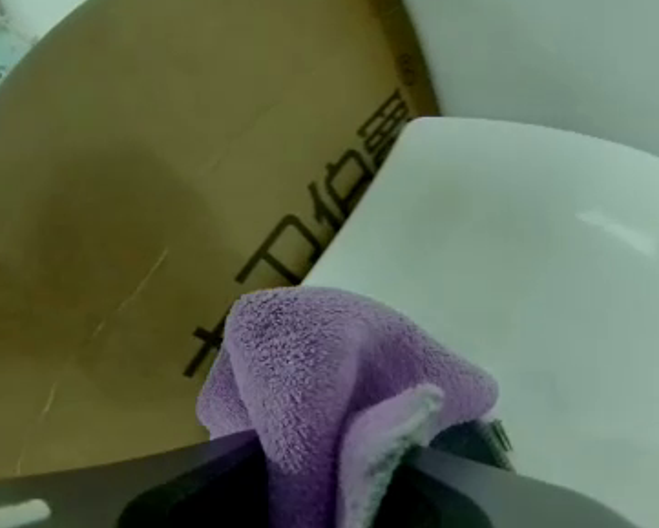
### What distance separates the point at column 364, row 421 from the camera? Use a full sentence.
The point at column 364, row 421 lies at roughly 2.9 in from the camera.

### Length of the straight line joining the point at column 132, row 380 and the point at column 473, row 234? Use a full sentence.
The vector from the point at column 132, row 380 to the point at column 473, row 234 has a length of 10.7 in.

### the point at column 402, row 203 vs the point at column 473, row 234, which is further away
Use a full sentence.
In this photo, of the point at column 402, row 203 and the point at column 473, row 234, the more distant one is the point at column 402, row 203.

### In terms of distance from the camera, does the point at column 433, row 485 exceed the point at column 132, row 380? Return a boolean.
false

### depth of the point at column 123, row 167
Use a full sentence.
From the viewpoint of this photo, the point at column 123, row 167 is 5.2 in away.

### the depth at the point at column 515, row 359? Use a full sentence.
In camera coordinates, the point at column 515, row 359 has a depth of 5.6 in.

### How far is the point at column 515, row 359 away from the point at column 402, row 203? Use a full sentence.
Measured point to point, the point at column 515, row 359 and the point at column 402, row 203 are 5.5 in apart.

